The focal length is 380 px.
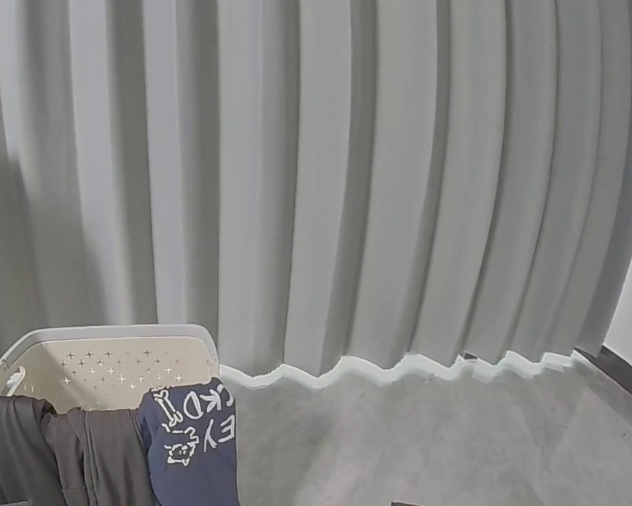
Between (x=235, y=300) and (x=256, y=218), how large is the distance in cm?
25.1

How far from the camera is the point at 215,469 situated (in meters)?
0.46

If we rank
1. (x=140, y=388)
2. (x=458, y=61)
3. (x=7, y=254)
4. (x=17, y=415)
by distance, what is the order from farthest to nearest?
1. (x=458, y=61)
2. (x=7, y=254)
3. (x=140, y=388)
4. (x=17, y=415)

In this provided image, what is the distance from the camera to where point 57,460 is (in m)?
0.39

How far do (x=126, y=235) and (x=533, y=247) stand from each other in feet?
4.07

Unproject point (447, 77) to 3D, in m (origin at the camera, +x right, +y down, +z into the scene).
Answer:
(0.379, -0.486, 1.053)

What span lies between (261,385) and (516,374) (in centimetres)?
94.3

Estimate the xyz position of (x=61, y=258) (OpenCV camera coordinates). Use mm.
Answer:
(-693, -5, 898)

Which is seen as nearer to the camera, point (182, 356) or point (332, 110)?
point (182, 356)

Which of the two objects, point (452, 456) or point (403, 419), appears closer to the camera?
point (452, 456)

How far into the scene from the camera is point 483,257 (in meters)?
1.19

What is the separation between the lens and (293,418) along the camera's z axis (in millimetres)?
973

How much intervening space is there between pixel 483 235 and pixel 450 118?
1.140ft

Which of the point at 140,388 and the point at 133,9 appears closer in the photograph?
the point at 140,388

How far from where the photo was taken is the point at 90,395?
65.3 cm

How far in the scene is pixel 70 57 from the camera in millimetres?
826

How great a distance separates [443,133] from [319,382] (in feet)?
2.67

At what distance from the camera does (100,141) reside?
85.1 centimetres

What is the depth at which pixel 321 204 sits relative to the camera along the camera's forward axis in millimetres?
1049

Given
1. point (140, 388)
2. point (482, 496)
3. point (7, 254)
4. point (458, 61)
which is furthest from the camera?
point (458, 61)

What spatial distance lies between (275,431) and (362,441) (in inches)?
8.87

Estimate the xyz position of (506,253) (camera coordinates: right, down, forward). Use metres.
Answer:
(0.624, -0.013, 1.243)

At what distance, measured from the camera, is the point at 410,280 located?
1.16 metres
